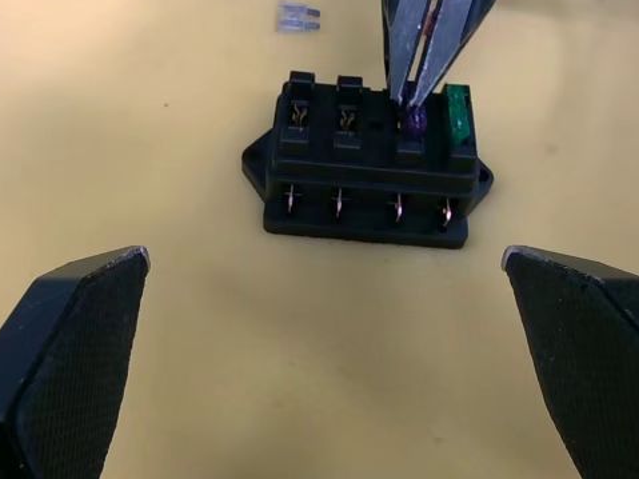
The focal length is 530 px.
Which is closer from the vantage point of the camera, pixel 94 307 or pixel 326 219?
pixel 94 307

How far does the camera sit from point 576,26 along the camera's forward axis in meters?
0.235

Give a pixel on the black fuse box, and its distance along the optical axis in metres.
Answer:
[364, 164], 0.153 metres

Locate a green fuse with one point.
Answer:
[460,116]

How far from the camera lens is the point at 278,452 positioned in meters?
0.126

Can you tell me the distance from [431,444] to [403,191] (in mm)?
69

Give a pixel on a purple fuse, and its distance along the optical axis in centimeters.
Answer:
[414, 119], 15.5 centimeters

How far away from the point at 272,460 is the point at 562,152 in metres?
0.147

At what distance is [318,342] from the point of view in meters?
0.151

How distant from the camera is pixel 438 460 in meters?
0.123

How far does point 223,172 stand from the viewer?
18.4 cm

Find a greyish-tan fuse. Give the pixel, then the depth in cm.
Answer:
(300, 16), 23.3 cm

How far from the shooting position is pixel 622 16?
239 millimetres

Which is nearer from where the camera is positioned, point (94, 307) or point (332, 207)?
point (94, 307)

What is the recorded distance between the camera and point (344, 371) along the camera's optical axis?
14.4 cm

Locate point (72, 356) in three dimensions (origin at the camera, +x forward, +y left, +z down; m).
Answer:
(0.066, 0.032, 0.015)

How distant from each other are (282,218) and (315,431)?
63 millimetres

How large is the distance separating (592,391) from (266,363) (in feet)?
0.277

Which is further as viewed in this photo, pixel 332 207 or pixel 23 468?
pixel 332 207

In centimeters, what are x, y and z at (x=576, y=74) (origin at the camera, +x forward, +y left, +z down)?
(21.7, -10.4, -6.7)

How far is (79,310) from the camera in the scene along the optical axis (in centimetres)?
6.8
